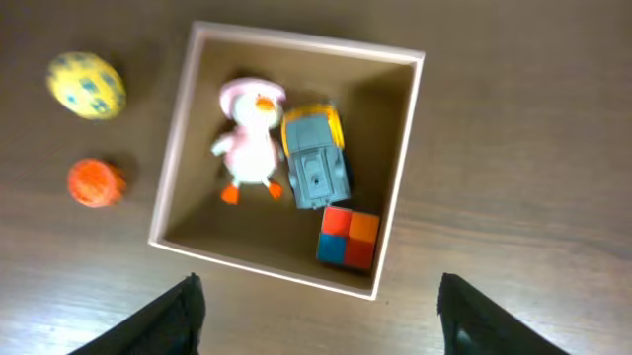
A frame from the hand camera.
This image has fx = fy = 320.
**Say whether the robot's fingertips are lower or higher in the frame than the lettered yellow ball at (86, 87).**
In the frame, the robot's fingertips appear lower than the lettered yellow ball at (86, 87).

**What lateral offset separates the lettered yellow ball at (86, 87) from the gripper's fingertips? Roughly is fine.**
Just about 9 in to the left.

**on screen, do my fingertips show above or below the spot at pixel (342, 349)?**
In the photo, the fingertips are above the spot at pixel (342, 349).

